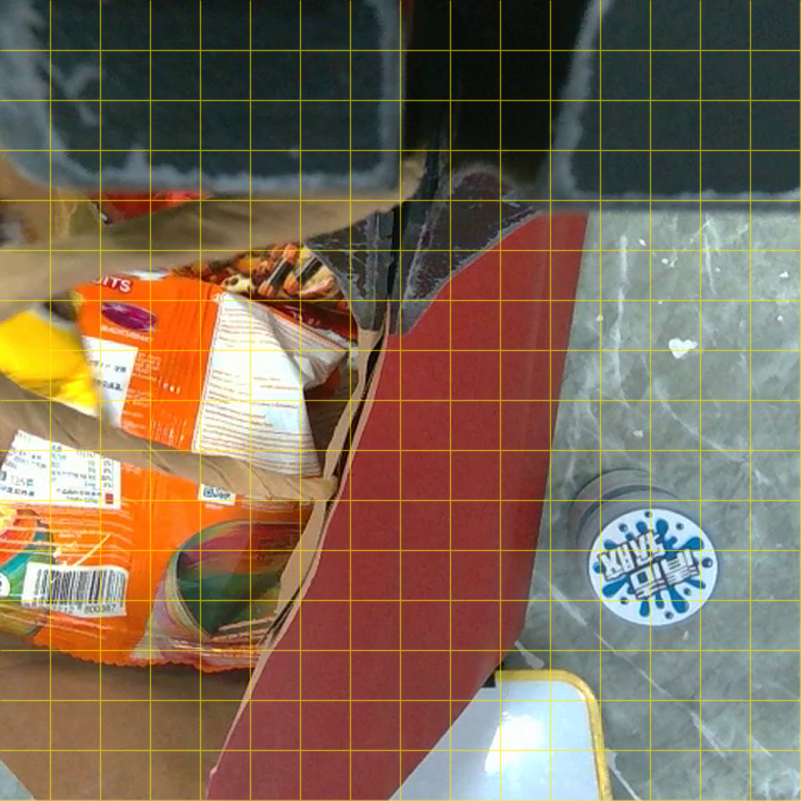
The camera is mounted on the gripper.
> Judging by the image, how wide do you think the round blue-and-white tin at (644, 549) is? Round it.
8 cm wide.
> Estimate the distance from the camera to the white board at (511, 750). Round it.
About 36 cm from the camera.
